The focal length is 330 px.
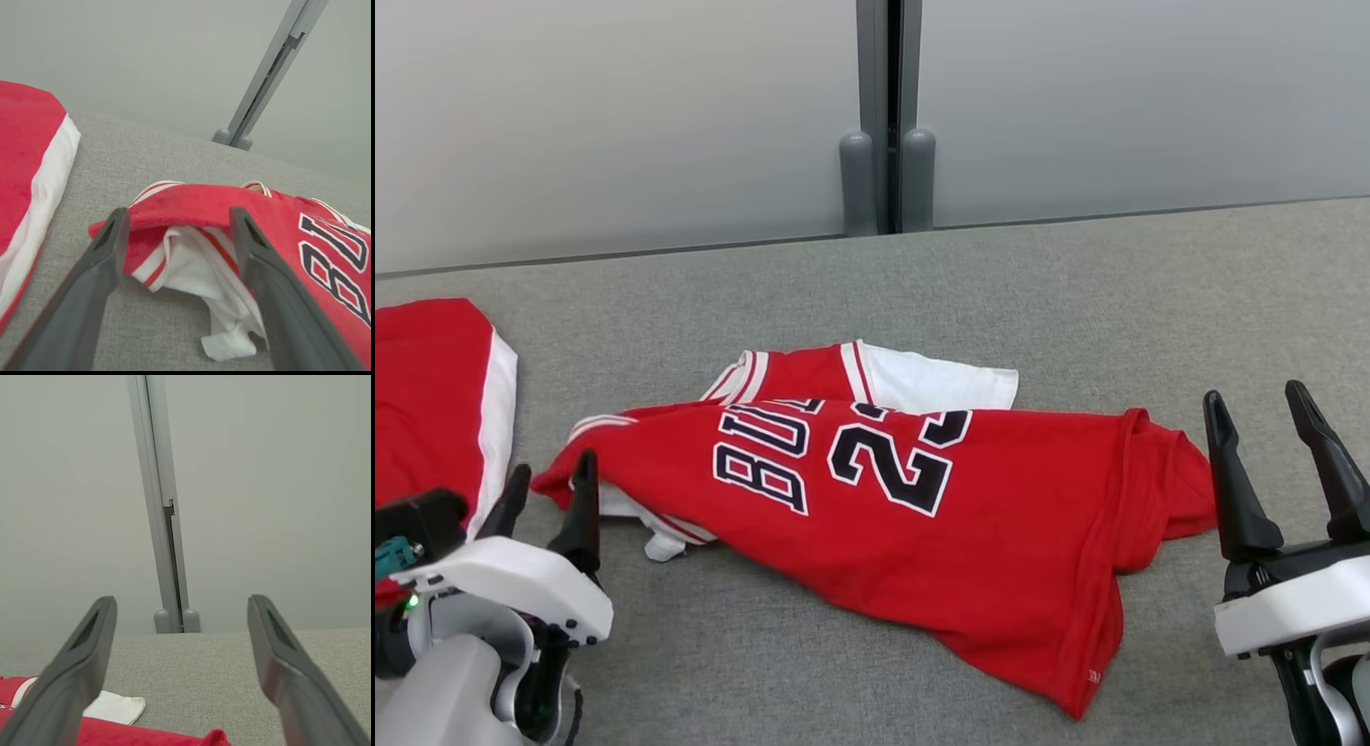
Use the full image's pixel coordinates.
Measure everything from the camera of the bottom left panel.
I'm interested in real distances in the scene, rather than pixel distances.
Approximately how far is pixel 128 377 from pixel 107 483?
200 mm

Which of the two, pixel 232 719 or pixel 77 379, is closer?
pixel 232 719

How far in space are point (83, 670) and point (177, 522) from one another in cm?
62.4

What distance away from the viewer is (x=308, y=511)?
2.151ft

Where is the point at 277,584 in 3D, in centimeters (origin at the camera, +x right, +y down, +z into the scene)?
(20.0, 5.3, 71.0)

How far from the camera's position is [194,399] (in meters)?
0.619

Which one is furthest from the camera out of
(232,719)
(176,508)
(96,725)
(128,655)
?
(176,508)

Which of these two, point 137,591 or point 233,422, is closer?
point 233,422

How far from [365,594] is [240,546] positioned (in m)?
0.283

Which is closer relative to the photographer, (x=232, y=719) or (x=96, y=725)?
(x=96, y=725)

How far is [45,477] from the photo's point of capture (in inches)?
27.26

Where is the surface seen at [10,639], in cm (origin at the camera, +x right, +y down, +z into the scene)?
(-45.9, 20.8, 83.1)

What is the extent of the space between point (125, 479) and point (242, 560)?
298 millimetres

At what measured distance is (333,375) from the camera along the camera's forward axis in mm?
582

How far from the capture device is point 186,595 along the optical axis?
742 mm

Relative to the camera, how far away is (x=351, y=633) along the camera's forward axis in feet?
1.318

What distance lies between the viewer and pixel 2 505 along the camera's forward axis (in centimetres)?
72.1

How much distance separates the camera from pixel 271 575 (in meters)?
0.705

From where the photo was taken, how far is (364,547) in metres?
0.665

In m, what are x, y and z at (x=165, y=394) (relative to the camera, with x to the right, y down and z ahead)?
(-0.038, -0.312, 0.622)

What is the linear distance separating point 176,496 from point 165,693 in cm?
44.6

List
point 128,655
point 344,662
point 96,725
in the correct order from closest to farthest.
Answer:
point 96,725
point 344,662
point 128,655

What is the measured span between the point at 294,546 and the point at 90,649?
0.650 m
